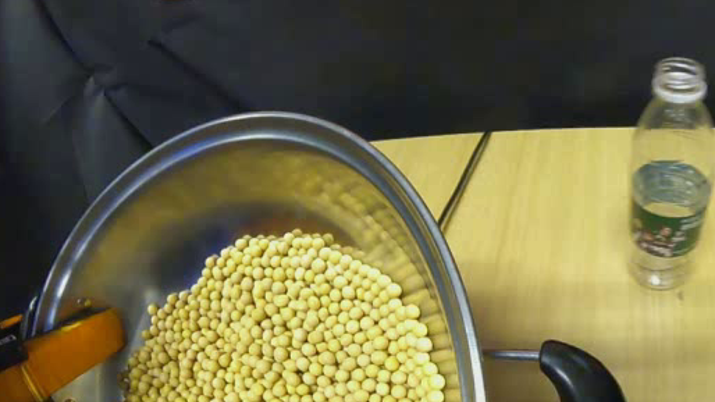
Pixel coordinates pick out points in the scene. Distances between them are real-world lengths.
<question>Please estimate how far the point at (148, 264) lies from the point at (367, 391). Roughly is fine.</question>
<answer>15 centimeters.</answer>
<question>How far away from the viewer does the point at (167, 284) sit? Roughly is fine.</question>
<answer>24 centimeters.</answer>
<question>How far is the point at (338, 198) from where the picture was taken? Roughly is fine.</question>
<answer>19 centimeters.</answer>
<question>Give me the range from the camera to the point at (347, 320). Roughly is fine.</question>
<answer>19 centimeters.</answer>
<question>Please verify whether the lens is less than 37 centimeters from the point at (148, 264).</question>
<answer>Yes.</answer>
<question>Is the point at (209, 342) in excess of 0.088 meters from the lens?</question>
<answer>Yes.</answer>
